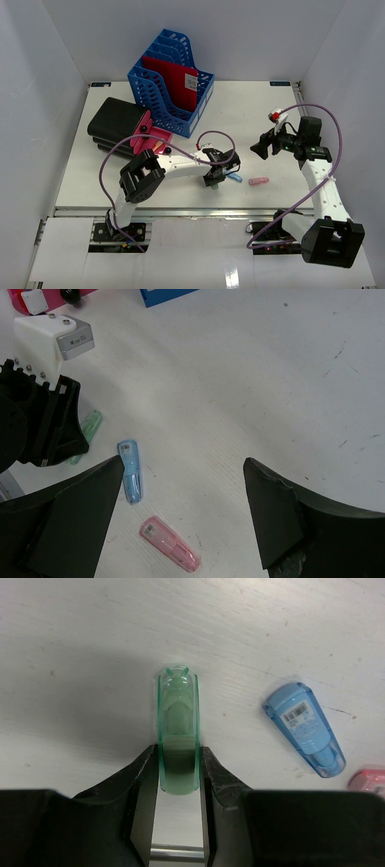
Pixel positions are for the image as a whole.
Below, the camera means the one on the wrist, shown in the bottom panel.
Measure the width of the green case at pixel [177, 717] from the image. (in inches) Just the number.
1.0
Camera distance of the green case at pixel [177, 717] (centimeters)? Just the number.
13.0
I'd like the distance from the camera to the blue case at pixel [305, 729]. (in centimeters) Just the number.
13.9
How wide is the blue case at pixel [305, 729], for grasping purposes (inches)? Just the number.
1.0
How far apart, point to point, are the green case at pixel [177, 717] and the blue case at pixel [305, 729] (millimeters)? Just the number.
76
